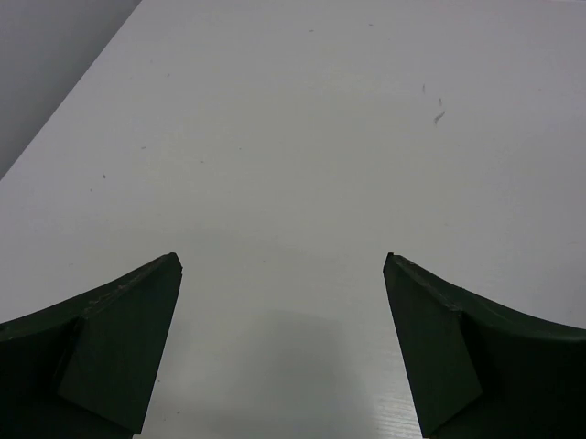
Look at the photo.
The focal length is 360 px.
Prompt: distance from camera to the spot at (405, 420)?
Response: 18.8 cm

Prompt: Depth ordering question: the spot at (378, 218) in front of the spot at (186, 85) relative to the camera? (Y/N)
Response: Y

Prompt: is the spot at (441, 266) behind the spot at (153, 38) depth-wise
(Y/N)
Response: N

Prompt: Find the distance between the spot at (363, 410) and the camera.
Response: 19.1 cm

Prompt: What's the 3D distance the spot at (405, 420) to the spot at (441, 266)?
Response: 9.7 cm

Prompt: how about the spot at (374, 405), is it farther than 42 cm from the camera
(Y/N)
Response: N

